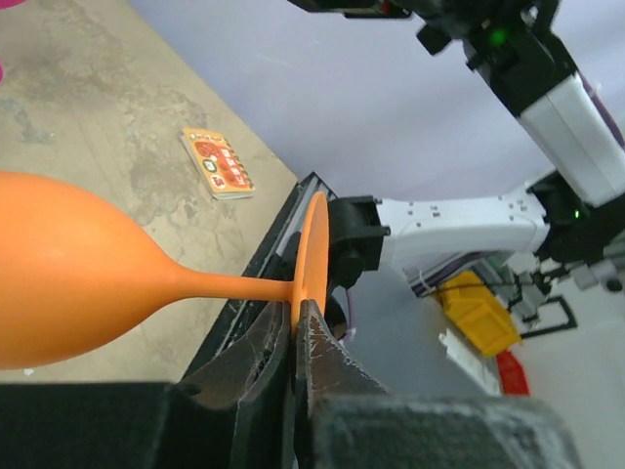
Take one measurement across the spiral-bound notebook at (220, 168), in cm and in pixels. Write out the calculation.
Physical size ≈ 11.6 cm
Opposite edges: (196, 128), (238, 198)
Size in pixels = √((238 − 196)² + (198 − 128)²) = 82 px
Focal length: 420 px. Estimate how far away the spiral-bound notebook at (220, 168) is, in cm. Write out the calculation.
Distance from the camera = focal length × physical size / size in pixels = 420 × 11.6 / 82 = 59.4 cm
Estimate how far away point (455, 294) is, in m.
0.868
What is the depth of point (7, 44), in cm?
43.2
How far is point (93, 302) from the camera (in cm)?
14.4
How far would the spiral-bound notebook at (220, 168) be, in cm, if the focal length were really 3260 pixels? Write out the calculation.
Distance from the camera = focal length × physical size / size in pixels = 3260 × 11.6 / 82 = 461.2 cm
